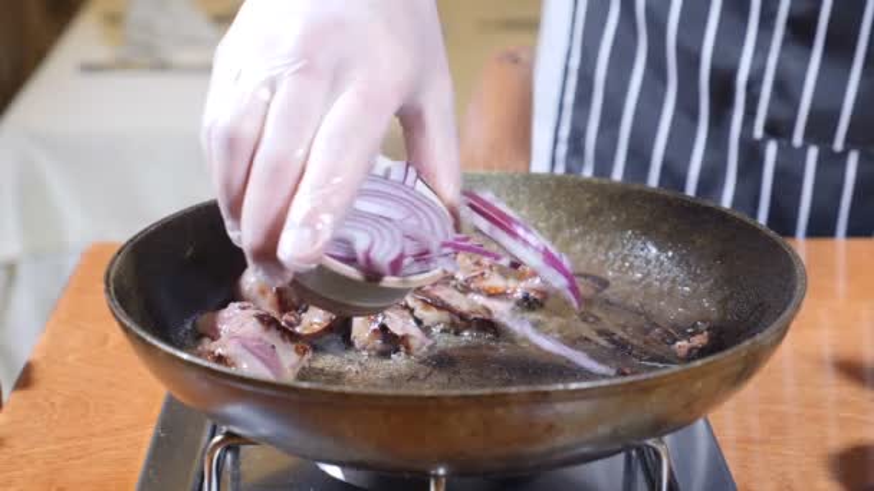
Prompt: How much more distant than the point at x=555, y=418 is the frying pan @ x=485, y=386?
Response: Roughly 0.096 meters.

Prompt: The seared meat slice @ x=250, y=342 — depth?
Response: Roughly 0.592 meters.

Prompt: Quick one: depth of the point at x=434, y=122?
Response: Roughly 0.614 meters.

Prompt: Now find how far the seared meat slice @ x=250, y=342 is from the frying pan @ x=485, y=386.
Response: Roughly 0.095 meters.

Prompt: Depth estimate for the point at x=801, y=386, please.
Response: Roughly 0.670 meters.

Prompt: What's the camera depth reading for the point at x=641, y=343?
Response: Roughly 0.624 meters.

